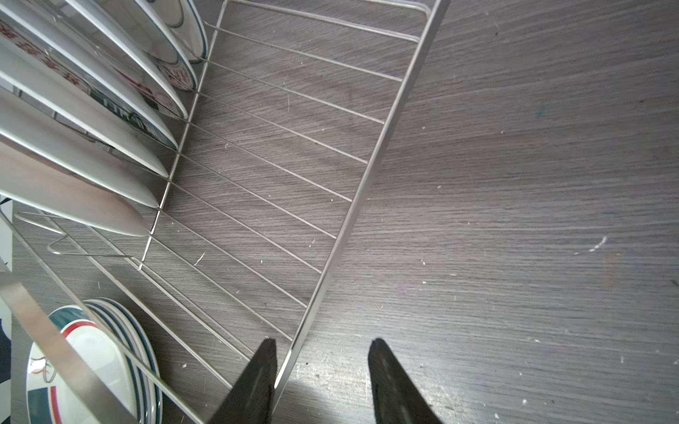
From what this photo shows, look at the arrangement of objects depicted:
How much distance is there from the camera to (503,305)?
0.565 feet

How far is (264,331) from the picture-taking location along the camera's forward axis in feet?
0.786

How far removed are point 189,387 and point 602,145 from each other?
423 millimetres

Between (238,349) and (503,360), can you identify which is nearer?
(503,360)

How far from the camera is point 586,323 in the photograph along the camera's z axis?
157 mm

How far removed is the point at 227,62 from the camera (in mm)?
260

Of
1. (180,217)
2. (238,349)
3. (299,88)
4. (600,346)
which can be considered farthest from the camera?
(180,217)

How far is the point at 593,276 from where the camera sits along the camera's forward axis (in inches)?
6.14

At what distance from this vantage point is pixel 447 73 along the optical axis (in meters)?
0.188

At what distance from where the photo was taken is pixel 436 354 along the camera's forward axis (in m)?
0.187

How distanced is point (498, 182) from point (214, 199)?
0.873 ft

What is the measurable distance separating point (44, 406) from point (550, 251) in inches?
22.23

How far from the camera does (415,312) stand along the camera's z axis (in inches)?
7.57

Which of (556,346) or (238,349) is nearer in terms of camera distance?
(556,346)

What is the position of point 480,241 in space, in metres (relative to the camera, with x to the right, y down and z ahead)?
(0.116, 0.020, 0.178)

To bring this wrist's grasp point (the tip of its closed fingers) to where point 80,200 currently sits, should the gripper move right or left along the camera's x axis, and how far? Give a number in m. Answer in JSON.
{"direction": "left", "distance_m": 0.180}

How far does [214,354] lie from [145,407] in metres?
0.080

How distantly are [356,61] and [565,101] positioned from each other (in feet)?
0.511

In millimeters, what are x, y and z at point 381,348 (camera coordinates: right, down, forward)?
(19, 44, 82)

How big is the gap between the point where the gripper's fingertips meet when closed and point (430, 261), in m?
0.128

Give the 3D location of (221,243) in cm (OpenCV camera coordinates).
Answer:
(-11.3, 3.0, 26.0)

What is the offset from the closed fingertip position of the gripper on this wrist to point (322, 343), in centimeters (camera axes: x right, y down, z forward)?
(-0.2, 6.1, 12.4)

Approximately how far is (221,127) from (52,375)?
0.370 metres

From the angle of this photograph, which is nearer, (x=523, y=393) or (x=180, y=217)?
(x=523, y=393)

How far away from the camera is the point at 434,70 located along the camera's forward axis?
0.191 m

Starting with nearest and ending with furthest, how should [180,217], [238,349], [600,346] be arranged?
[600,346]
[238,349]
[180,217]

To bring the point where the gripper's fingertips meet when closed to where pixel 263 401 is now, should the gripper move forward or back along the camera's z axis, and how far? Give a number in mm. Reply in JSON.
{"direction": "back", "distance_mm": 29}
